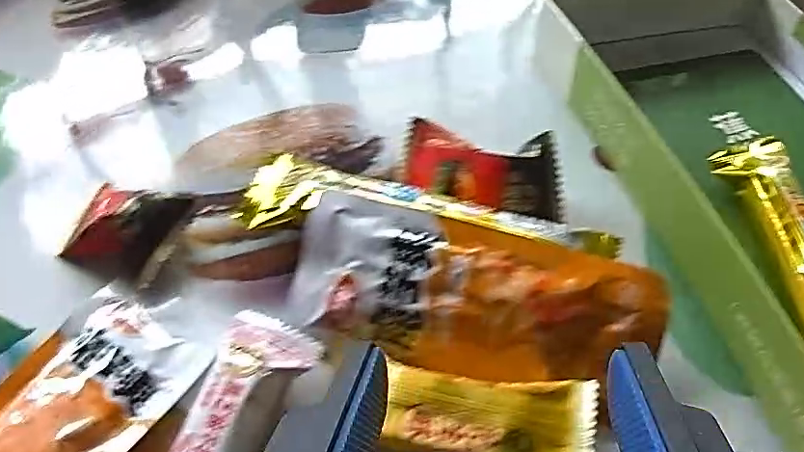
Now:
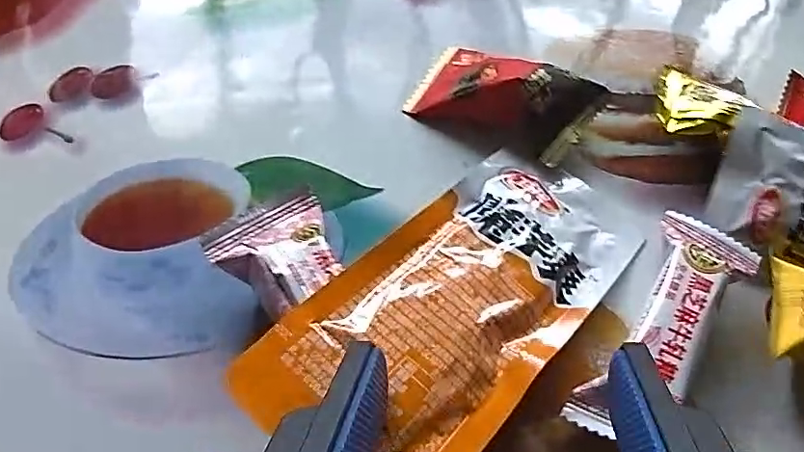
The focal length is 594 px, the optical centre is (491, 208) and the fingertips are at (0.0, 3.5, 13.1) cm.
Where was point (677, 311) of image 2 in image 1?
[208, 417]
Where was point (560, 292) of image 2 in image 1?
[132, 406]
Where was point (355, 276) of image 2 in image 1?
out of view
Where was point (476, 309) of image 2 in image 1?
[55, 430]
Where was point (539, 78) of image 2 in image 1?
[126, 209]
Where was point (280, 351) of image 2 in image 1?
out of view
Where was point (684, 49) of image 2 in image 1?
[319, 120]
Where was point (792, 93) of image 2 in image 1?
[417, 143]
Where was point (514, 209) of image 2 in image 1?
[101, 338]
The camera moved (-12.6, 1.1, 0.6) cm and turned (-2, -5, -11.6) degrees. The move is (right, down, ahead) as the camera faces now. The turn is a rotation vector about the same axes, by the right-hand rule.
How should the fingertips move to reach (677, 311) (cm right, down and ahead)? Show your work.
Match in image 1: (208, 417)
Lens distortion: too large to triangulate
Depth by eye ≈ 15.0 cm
Right of the camera ≈ 4.9 cm
Down from the camera ≈ 2.7 cm
From the fingertips = (right, down, depth) - fingertips = (4.9, 2.7, 15.0) - (0.0, 3.5, 13.1) = (4.9, -0.8, 1.9) cm
If I closed now, would that point be between the fingertips? no
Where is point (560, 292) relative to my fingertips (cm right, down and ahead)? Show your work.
Match in image 1: (132, 406)
Lens distortion: too large to triangulate
Depth by eye ≈ 15.8 cm
Right of the camera = (x - centre x) * depth / focal length = (560 - 491) * 15.8 / 594 = 1.8 cm
Down from the camera = (y - centre y) * depth / focal length = (292 - 208) * 15.8 / 594 = 2.2 cm
From the fingertips = (right, down, depth) - fingertips = (1.8, 2.2, 15.8) - (0.0, 3.5, 13.1) = (1.8, -1.3, 2.7) cm
If I closed now, would that point be between the fingertips? no
